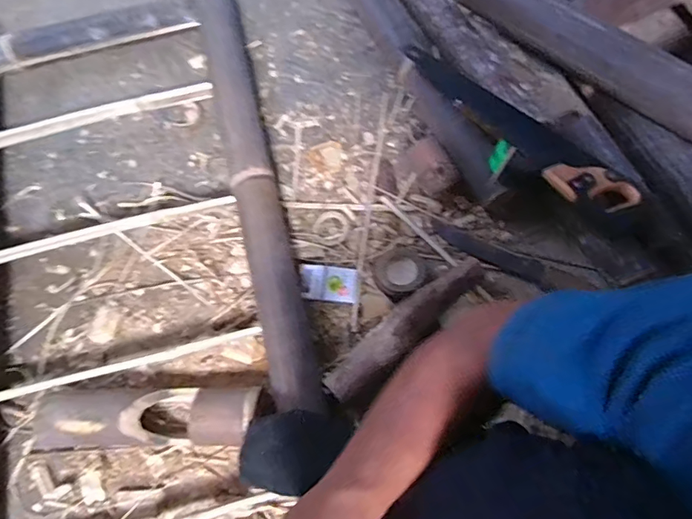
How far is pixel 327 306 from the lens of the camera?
0.72 metres

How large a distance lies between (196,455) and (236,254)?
1.015 ft

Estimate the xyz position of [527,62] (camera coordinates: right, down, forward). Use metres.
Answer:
(0.338, -0.367, 0.845)

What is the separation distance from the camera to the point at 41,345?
2.348ft

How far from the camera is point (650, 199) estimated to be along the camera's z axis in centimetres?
67.1

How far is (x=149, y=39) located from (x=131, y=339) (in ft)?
1.94

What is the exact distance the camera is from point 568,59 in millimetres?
705

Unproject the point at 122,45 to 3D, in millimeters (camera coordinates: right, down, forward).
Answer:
(-443, -424, 897)

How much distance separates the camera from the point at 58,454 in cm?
65.8

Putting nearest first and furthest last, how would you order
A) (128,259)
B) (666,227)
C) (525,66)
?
(666,227), (128,259), (525,66)

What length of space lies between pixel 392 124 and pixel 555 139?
27.7 cm

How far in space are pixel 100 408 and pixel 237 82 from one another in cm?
55.3

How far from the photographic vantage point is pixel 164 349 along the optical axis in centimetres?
71.2

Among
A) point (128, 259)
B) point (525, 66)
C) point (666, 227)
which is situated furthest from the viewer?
point (525, 66)

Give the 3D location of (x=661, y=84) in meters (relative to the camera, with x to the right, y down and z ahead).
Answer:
(0.439, -0.243, 0.630)

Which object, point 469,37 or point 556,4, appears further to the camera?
point 469,37

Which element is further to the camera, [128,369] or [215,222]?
[215,222]

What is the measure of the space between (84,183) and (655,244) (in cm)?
92.8

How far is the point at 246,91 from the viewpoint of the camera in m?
0.79

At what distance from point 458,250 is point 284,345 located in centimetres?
32.1

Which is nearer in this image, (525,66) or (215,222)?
(215,222)

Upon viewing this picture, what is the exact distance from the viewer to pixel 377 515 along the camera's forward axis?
0.957 ft

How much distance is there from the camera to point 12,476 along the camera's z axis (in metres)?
0.65
